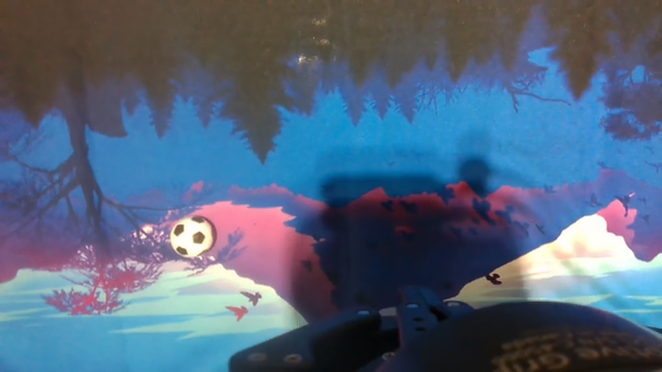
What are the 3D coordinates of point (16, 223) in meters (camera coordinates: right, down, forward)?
(-0.289, 0.032, 0.422)

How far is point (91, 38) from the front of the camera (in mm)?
393

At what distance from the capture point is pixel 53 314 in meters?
0.439

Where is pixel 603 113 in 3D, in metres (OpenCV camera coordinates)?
(0.234, -0.066, 0.414)

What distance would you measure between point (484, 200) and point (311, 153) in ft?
0.534

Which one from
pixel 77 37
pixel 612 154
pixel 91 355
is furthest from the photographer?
pixel 91 355

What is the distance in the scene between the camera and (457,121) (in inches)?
16.20

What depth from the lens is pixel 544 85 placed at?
1.337ft

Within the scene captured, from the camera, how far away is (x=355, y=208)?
1.392 feet

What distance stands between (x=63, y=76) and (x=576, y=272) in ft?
1.612

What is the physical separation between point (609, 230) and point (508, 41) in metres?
0.199

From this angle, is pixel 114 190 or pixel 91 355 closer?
pixel 114 190

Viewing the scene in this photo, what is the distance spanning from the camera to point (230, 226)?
42.6 cm

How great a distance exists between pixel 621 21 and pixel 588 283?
23.7cm

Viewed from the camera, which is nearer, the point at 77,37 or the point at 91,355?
the point at 77,37

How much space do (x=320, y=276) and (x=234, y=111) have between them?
0.169 m

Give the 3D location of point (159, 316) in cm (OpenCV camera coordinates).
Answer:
(-16.7, 12.1, 44.1)

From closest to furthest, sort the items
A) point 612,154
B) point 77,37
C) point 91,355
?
point 77,37
point 612,154
point 91,355

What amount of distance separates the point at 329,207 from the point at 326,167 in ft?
0.119

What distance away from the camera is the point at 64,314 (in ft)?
1.440

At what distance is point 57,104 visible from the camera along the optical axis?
15.85 inches

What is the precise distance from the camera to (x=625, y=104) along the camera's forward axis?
413 mm
